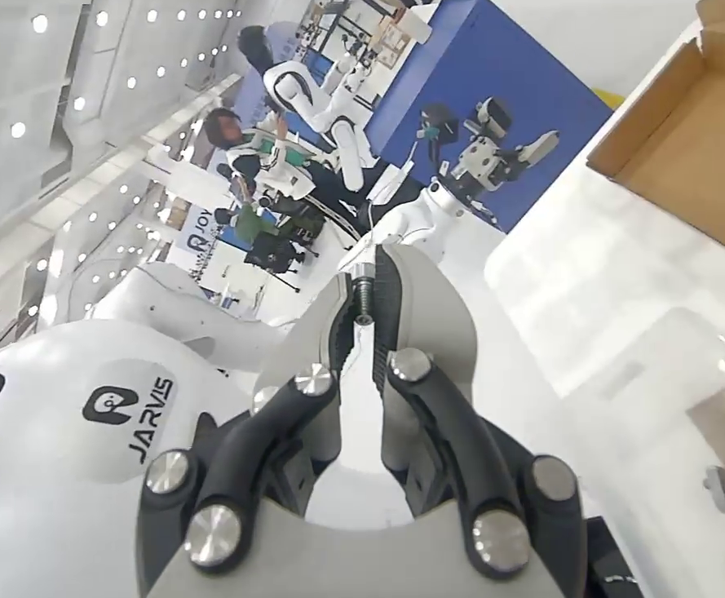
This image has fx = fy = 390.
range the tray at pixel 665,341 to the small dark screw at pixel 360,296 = 45 centimetres.
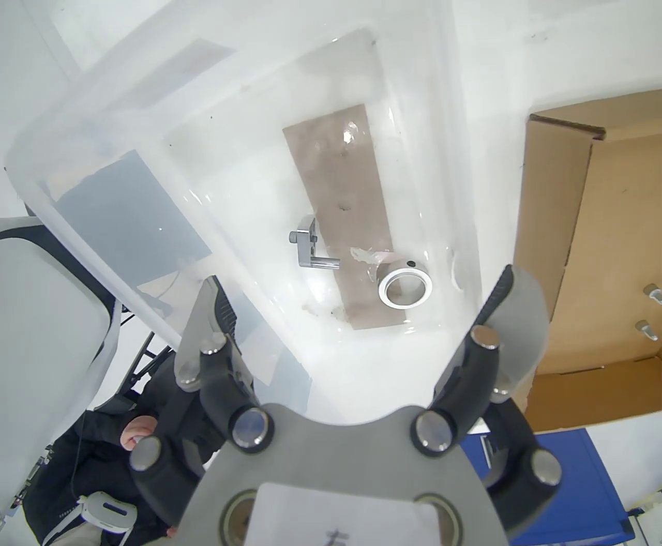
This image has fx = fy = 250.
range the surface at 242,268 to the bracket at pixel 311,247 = 9 centimetres.
